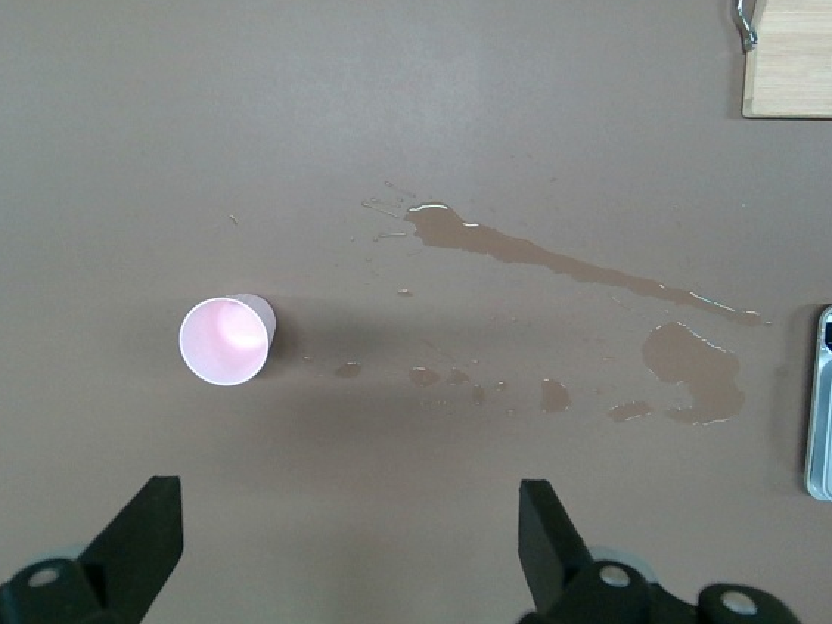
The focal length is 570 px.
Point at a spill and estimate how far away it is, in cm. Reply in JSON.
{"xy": [677, 354], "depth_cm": 57.1}
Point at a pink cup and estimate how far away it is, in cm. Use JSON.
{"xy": [226, 337], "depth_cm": 55.4}
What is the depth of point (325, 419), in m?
0.581
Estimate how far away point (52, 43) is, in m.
0.526
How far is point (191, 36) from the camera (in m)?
0.525
